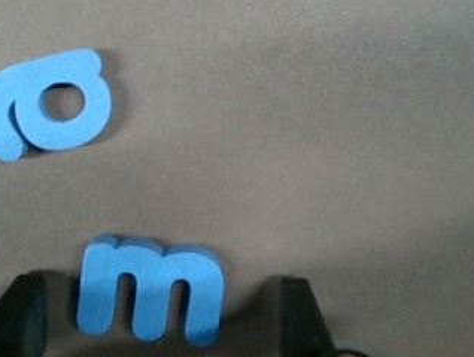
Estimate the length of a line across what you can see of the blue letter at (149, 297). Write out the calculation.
Real span ≈ 2.4 cm
Endpoints: (145, 340), (156, 245)
Span in the image = √((156 - 145)² + (340 - 245)²) = 96 px
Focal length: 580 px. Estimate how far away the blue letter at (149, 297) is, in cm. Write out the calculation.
Depth = focal length · real span / span in the image = 580 · 2.4 / 96 = 14.5 cm
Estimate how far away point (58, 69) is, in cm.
14.2
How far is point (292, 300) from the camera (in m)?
0.14
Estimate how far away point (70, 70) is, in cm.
14.2
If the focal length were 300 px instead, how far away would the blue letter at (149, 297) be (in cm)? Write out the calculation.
Depth = focal length · real span / span in the image = 300 · 2.4 / 96 = 7.5 cm
